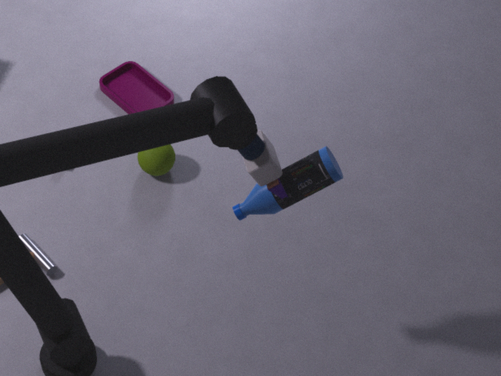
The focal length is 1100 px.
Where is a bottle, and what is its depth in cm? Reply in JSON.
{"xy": [293, 184], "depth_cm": 201.4}
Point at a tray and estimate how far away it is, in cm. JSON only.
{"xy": [135, 88], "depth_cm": 262.9}
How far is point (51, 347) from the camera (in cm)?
202.4
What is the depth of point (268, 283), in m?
2.291
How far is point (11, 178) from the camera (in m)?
1.662
